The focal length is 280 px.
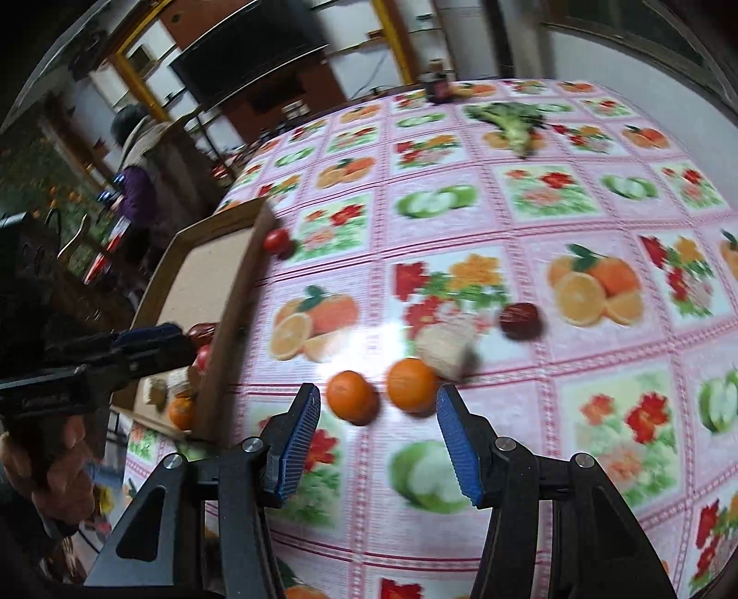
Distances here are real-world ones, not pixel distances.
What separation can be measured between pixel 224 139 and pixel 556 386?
308.3cm

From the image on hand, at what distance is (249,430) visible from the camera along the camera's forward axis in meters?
0.215

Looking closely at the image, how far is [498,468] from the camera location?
6.9cm

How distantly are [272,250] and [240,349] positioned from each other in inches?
4.56

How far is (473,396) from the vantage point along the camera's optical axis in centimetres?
17.3

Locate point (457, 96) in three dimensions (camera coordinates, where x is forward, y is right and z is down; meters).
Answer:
(0.419, 0.160, -0.434)

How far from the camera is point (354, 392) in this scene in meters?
0.177

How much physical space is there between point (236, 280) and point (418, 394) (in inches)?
8.54

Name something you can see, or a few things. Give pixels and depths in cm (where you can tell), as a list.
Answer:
- dark red date (519,320): 17.0 cm
- pale fruit (445,348): 17.1 cm
- chair (71,247)

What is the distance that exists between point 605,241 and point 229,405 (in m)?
0.380

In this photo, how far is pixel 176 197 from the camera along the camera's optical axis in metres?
0.983

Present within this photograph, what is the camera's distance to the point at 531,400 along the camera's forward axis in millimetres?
157

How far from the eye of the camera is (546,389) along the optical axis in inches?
6.18

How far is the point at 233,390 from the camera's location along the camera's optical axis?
0.795ft

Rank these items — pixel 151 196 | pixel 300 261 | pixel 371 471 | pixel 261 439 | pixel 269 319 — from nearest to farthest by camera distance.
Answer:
pixel 261 439, pixel 371 471, pixel 269 319, pixel 300 261, pixel 151 196

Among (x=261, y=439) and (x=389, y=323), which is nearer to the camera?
(x=261, y=439)

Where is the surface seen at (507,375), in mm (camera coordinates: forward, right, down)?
(171, 87, 39)

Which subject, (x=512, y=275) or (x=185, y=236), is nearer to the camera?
(x=512, y=275)
